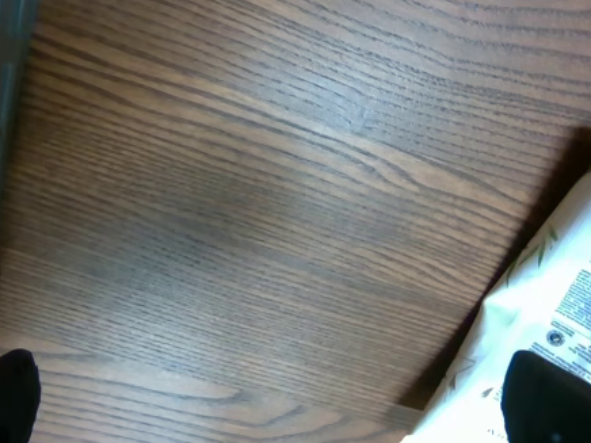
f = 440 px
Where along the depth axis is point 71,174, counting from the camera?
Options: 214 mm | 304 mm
214 mm

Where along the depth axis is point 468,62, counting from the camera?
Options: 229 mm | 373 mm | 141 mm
229 mm

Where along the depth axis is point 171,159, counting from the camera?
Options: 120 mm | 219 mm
219 mm

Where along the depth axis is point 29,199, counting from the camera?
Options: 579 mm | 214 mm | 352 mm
214 mm

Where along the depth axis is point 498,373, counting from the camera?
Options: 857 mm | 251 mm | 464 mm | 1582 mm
251 mm

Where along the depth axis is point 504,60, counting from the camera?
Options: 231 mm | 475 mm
231 mm

